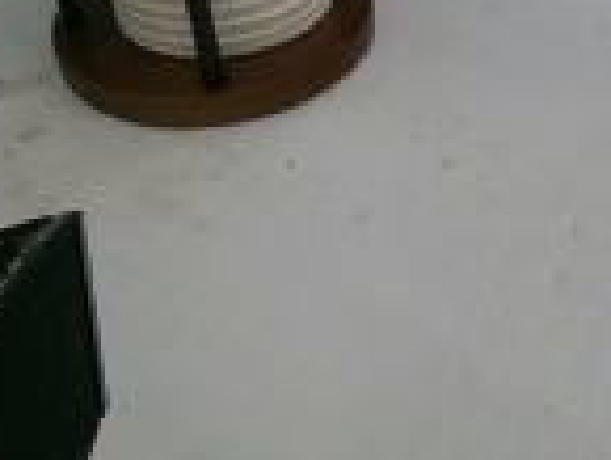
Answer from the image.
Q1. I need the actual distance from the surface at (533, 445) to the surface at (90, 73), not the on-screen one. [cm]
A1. 18.1

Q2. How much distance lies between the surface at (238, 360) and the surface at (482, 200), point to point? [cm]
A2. 8.2

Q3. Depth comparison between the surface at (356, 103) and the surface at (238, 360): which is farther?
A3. surface at (356, 103)

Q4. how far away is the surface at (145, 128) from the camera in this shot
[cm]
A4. 28.7

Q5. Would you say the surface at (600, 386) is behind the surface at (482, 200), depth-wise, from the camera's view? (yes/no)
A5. no

